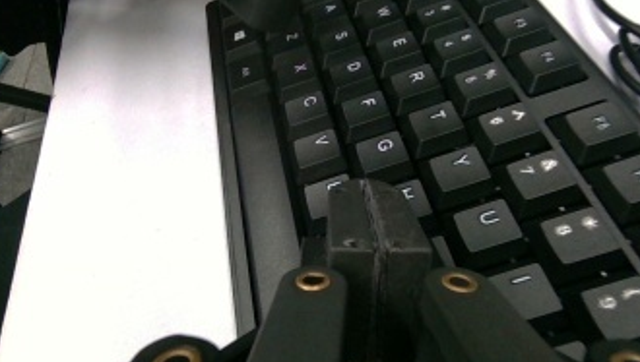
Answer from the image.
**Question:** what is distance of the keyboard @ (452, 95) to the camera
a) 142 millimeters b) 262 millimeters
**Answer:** a

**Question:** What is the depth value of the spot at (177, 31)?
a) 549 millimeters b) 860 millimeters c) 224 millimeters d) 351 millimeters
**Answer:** c

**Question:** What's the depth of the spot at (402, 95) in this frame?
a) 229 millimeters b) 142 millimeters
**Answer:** b

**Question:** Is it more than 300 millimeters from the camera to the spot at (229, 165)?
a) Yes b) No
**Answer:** b

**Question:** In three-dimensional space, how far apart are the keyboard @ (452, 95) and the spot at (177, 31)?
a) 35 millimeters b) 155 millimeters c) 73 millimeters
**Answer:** b

